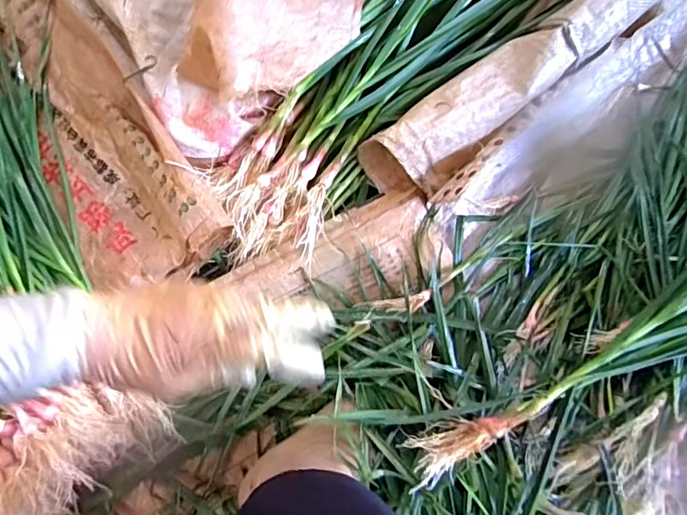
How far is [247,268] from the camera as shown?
0.557 meters

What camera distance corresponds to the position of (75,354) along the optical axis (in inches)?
10.82

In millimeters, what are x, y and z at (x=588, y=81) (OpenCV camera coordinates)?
(315, -228, 616)

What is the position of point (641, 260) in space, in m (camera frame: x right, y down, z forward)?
(0.346, 0.001, 0.575)

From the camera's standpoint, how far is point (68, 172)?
1.800 ft

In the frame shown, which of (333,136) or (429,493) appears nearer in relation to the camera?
(429,493)

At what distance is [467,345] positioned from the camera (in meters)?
0.572

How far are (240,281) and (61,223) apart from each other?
0.214 m

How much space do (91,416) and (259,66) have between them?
39.1 cm

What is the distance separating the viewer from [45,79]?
0.556 meters

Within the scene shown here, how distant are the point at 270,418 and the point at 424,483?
0.609 feet

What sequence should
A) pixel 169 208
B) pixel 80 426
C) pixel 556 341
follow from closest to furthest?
pixel 80 426 < pixel 169 208 < pixel 556 341

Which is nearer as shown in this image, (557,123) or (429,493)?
(429,493)

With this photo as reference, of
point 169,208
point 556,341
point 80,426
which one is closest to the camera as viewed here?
point 80,426

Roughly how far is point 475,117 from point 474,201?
0.110 meters

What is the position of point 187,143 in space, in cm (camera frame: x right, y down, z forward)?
(-17.9, -13.2, 52.9)

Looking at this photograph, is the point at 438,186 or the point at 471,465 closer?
the point at 471,465

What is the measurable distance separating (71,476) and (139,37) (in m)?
0.454

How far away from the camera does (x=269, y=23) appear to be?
0.451 m

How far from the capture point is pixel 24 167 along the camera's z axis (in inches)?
20.52

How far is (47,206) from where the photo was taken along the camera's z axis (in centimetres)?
52.3

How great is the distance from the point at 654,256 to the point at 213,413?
54.0 cm

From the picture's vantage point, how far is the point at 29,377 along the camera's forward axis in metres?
0.260
